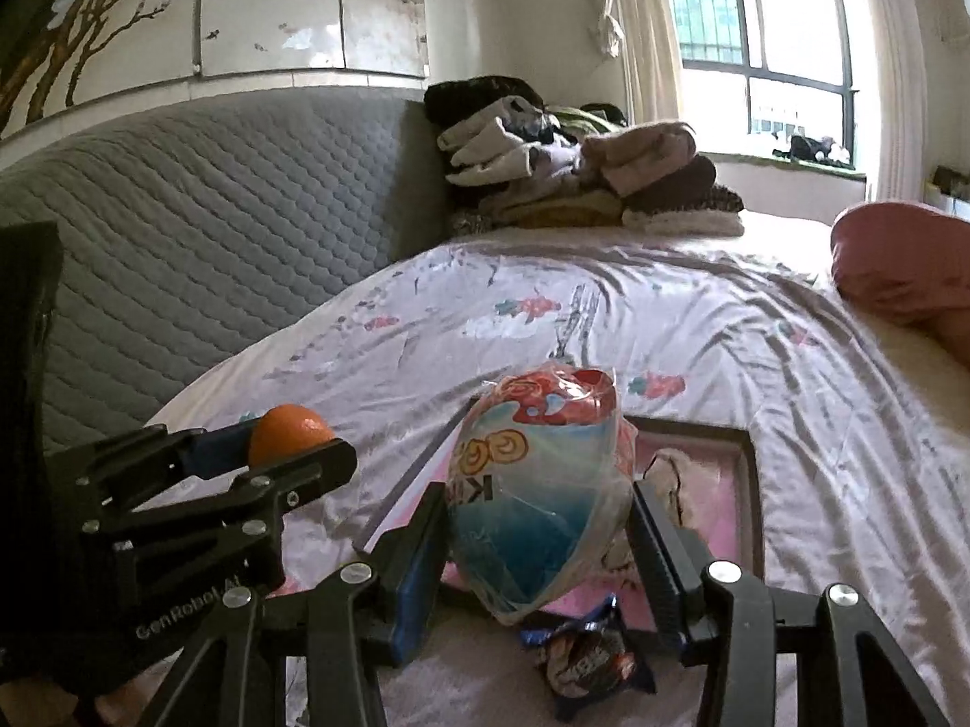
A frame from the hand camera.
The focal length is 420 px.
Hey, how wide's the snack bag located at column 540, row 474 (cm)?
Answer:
4.4 centimeters.
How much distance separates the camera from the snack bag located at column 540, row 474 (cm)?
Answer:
8.8 centimeters.
